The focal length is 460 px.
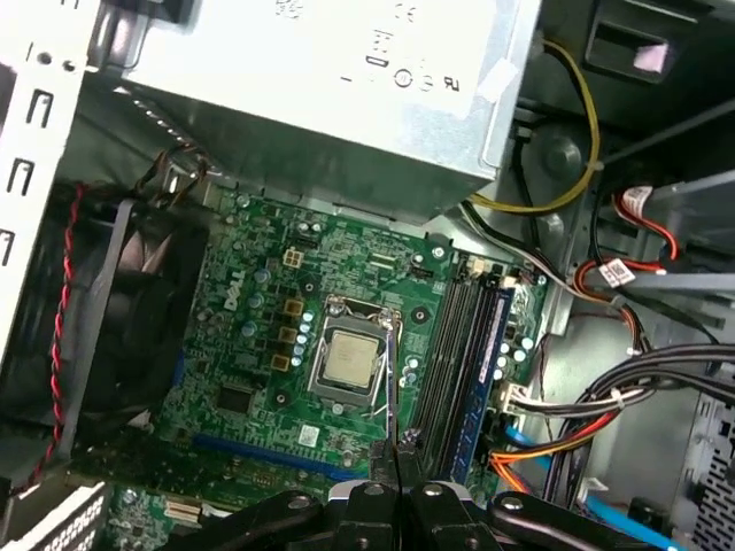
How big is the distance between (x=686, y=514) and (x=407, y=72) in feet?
1.21

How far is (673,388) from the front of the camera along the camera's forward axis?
0.24 meters

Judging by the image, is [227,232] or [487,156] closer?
[487,156]

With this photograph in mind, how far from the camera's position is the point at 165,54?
0.504ft

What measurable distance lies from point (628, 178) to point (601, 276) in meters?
0.06

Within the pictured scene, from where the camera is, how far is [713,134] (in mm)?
217

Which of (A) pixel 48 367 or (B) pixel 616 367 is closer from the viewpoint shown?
(A) pixel 48 367

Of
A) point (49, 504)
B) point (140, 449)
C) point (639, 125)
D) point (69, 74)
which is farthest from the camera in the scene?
point (639, 125)

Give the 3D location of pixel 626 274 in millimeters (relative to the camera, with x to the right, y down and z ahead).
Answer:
(133, -3, 232)

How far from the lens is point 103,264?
0.15 meters

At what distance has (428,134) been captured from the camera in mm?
159

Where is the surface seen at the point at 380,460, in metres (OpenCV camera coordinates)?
(0.004, 0.057, 0.142)

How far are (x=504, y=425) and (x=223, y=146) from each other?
231 millimetres

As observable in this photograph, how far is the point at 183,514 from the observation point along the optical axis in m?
0.28

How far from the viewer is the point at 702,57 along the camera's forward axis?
0.648ft

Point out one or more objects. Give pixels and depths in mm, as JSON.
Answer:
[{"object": "blue strip", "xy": [490, 343], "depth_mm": 285}]

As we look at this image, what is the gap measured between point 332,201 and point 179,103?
143 mm

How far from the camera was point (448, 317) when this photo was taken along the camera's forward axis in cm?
29.7
